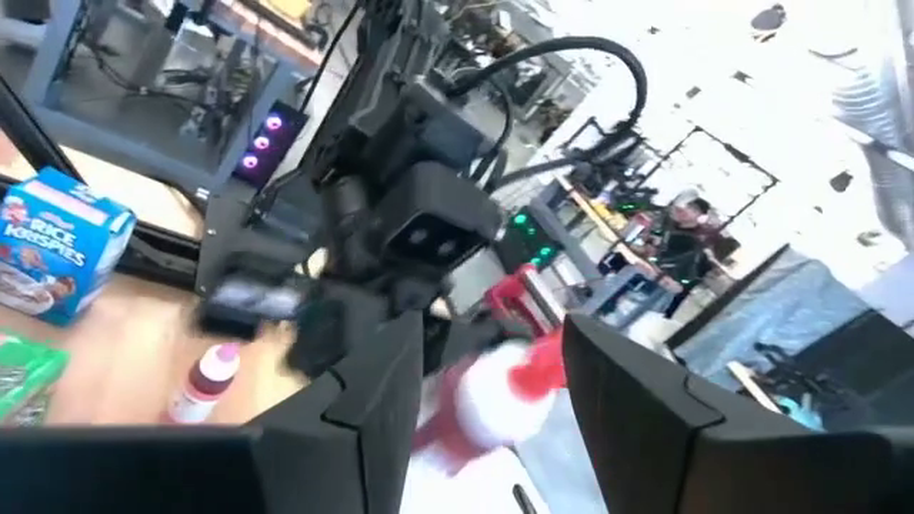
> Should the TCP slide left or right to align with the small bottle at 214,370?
Left
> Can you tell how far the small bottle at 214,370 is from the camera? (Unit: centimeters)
Approximately 38.2 centimeters
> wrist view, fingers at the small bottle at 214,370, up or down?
Down
